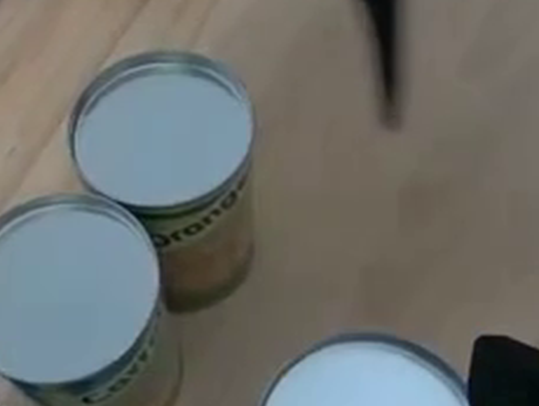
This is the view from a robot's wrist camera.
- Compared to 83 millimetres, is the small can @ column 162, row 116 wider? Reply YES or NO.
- NO
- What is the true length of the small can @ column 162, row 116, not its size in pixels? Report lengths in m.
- 0.100 metres
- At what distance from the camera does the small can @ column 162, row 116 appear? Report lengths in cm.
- 27.9 centimetres
